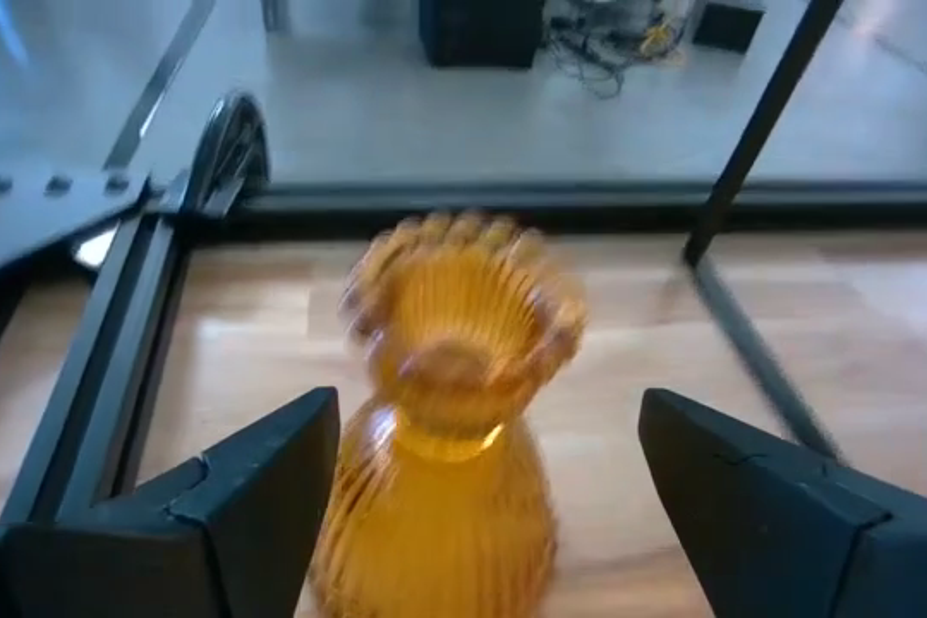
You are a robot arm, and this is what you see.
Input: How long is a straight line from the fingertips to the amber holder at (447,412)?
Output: The gap is 2.7 centimetres.
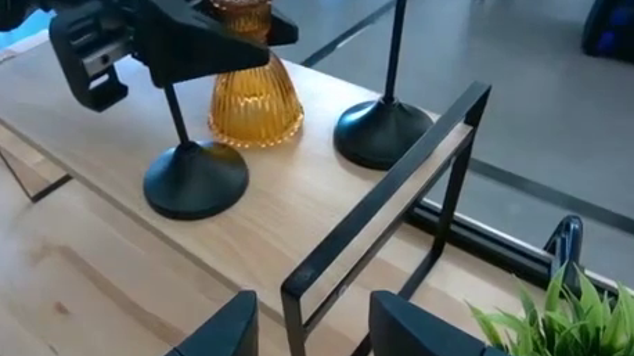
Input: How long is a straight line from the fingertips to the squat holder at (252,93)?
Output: The gap is 22.2 centimetres.
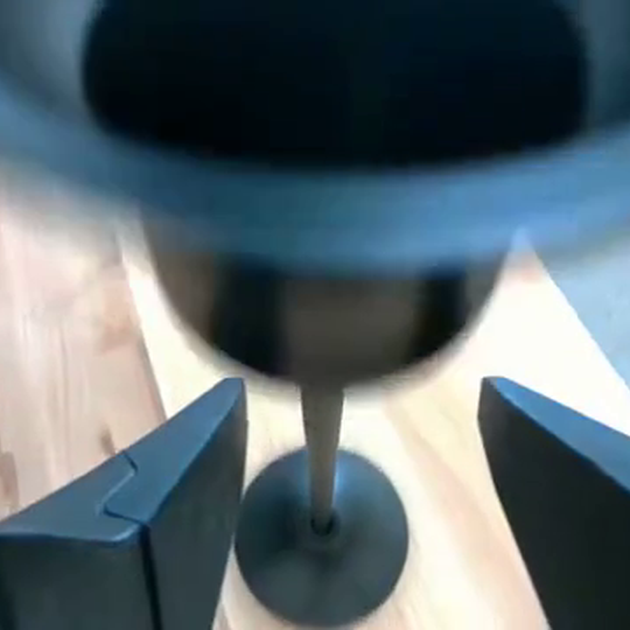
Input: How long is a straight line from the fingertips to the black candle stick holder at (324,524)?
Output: The gap is 10.8 centimetres.
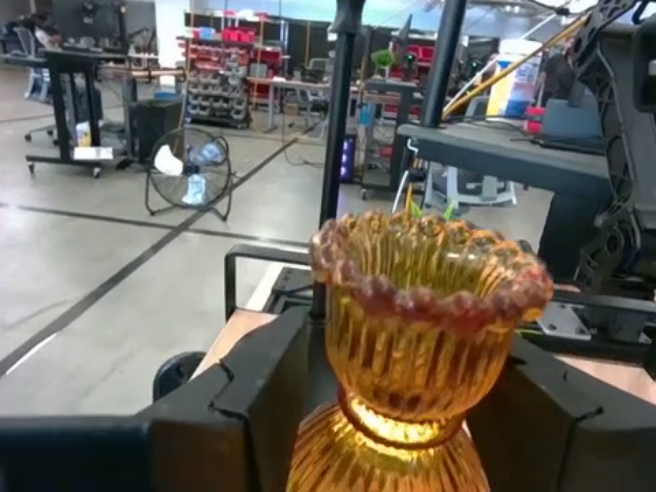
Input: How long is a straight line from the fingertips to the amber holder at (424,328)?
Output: The gap is 3.9 centimetres.
